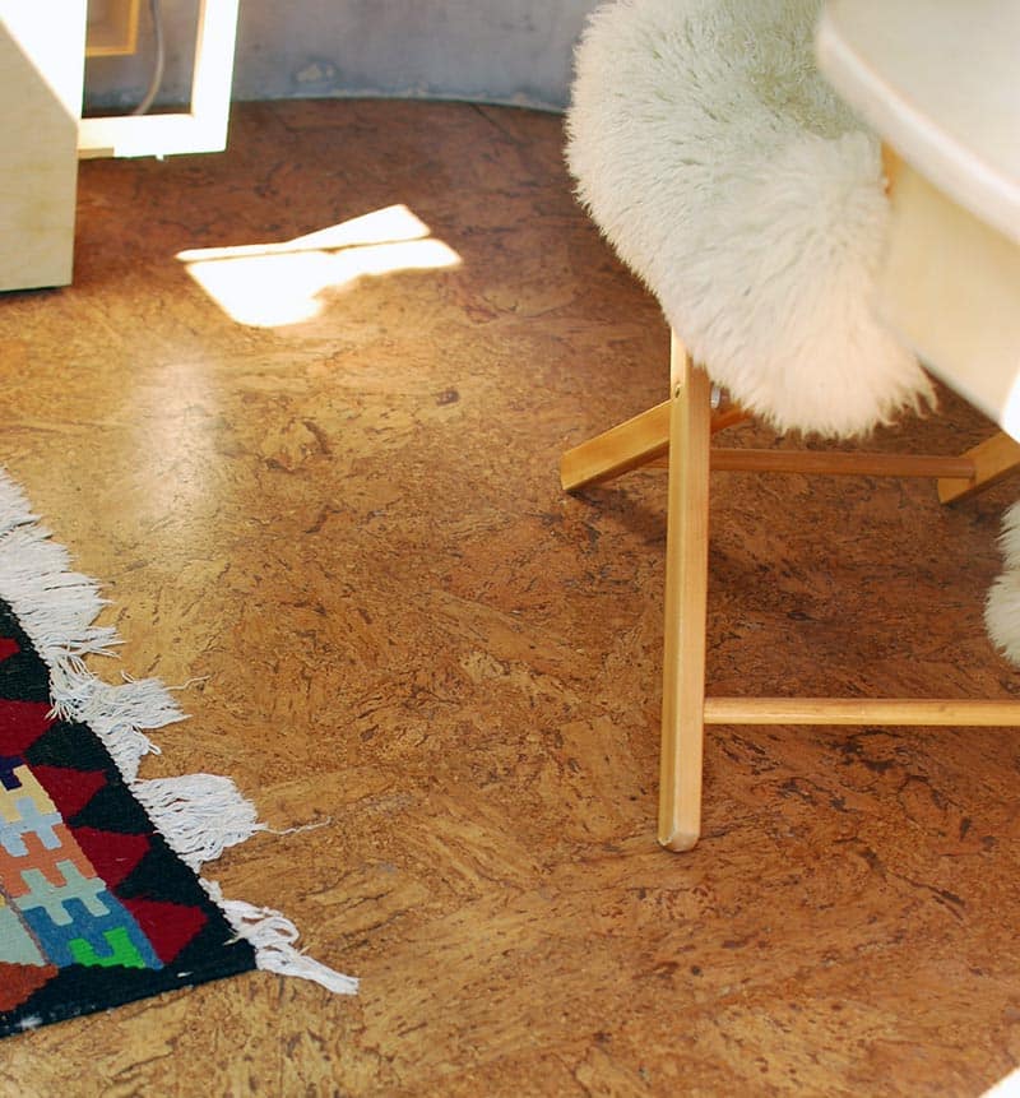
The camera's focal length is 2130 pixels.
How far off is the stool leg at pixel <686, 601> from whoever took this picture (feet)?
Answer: 4.9 feet
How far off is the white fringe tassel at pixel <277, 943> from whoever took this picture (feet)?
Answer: 4.5 feet
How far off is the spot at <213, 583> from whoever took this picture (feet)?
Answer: 5.4 feet
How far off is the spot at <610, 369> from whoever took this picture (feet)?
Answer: 6.6 feet
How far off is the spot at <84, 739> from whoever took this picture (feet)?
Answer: 4.9 feet
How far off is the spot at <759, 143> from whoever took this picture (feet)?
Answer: 4.5 feet
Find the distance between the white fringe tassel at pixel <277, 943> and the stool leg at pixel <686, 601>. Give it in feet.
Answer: 1.2 feet
